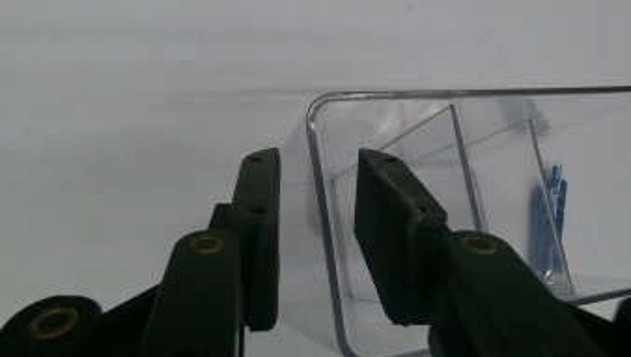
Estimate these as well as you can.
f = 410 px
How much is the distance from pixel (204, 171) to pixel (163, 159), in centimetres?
Somewhere around 1.9 centimetres.
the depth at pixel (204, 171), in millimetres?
Its depth is about 185 millimetres.
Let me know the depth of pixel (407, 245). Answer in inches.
Estimated at 3.3 inches.
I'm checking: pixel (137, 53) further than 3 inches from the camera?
yes
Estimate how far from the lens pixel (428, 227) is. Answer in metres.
Estimated at 0.082 metres.
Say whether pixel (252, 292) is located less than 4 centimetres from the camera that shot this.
no
